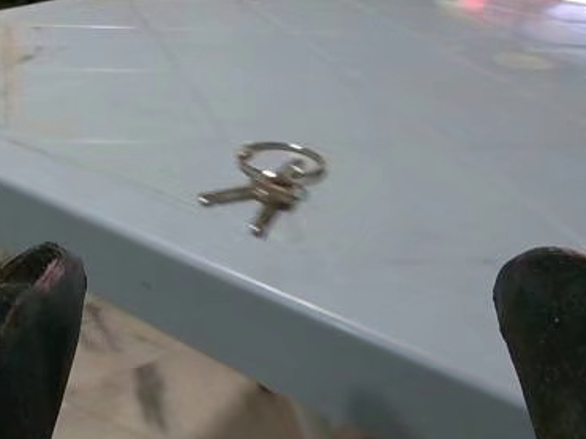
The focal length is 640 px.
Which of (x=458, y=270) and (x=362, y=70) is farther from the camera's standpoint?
(x=362, y=70)

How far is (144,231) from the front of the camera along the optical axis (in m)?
0.240

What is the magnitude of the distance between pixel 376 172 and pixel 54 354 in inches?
9.08

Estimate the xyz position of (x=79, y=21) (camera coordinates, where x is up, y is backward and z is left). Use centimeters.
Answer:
(15.5, -48.9, 16.7)

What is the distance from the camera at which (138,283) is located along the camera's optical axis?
0.807 feet

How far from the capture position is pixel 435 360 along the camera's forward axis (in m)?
0.196

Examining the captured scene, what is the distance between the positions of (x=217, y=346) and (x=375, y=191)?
10.0 centimetres

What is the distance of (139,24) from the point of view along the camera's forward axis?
0.496m

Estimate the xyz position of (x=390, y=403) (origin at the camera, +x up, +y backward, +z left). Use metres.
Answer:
(-0.059, -0.207, -0.031)

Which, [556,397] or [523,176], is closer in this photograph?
[556,397]

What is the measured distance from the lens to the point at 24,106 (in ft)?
1.085

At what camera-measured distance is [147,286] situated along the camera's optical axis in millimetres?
244

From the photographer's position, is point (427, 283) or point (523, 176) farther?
point (523, 176)

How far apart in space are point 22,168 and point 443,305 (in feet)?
0.604

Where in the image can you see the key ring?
[256,174]

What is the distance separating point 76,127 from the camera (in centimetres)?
31.5

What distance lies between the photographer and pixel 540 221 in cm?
27.7

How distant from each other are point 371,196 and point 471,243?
4.7cm
